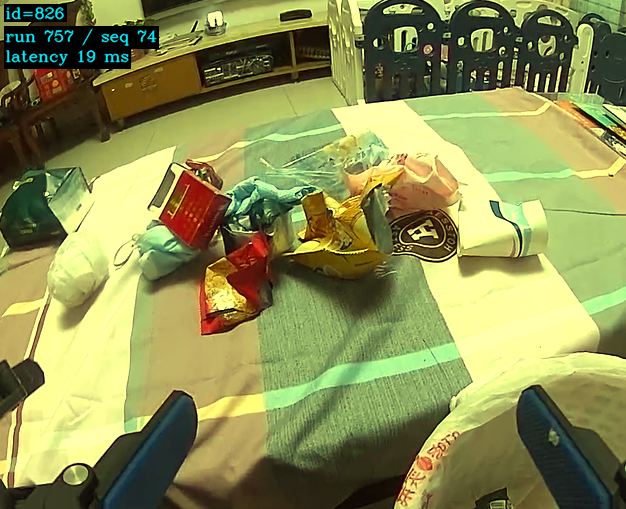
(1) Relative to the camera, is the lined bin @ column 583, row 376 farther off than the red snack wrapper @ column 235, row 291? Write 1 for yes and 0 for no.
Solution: 0
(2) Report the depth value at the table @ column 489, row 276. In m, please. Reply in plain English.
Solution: 0.316 meters, roughly.
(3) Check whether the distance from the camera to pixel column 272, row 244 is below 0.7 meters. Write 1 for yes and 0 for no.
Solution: 1
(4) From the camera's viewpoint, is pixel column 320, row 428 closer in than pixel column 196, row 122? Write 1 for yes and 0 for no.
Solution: 1
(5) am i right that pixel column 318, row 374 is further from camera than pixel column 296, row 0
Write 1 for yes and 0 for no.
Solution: 0
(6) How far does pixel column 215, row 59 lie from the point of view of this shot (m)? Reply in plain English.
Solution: Close to 2.067 meters.
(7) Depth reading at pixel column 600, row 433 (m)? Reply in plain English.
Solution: Roughly 0.233 meters.
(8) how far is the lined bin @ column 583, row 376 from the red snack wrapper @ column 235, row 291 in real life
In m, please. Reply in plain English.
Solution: I'd say 0.293 meters.
